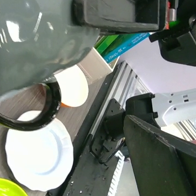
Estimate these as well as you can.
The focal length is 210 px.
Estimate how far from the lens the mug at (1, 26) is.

7.6 cm.

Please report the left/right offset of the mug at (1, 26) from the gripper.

Left: 2.0 cm.

